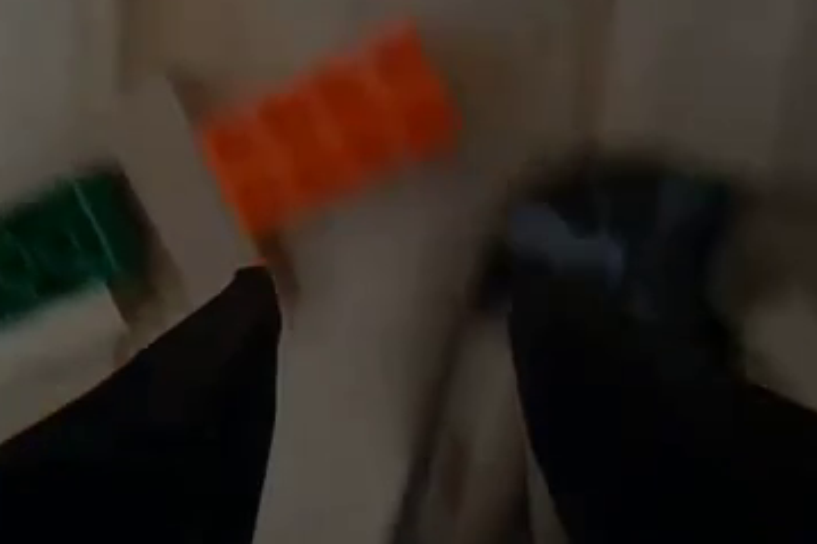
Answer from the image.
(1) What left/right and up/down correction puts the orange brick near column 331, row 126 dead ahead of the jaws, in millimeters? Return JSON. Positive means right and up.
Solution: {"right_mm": -11, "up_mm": 4}
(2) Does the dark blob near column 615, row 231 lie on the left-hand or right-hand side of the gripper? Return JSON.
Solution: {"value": "right"}
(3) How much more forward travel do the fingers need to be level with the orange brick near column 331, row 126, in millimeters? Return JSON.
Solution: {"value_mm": 87}
